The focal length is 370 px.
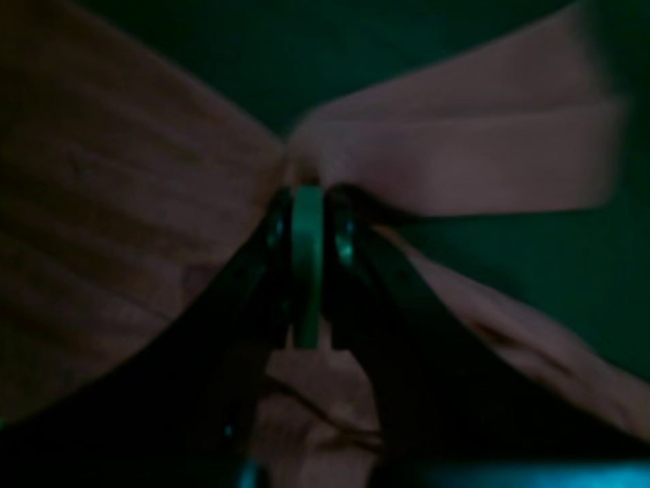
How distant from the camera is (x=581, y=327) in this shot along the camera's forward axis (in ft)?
0.663

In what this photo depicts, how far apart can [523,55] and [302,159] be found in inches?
4.97

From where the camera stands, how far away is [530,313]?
0.197 m

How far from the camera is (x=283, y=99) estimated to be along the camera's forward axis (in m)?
0.185

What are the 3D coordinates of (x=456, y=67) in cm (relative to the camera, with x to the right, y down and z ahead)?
(6.7, -9.0, 19.0)

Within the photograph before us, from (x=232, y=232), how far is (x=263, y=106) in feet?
0.213

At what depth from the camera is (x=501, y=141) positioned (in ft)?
0.628

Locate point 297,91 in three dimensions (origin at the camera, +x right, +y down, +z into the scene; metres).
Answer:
(-0.014, -0.076, 0.186)

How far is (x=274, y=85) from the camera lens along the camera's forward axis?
7.27 inches

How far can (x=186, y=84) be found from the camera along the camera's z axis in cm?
18.1

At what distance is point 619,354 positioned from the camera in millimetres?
204

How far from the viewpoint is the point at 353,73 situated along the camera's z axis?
0.614ft

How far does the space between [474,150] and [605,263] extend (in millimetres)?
96

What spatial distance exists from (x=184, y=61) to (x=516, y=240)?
192 millimetres

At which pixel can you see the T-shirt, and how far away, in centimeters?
[458,155], 18.5 centimeters
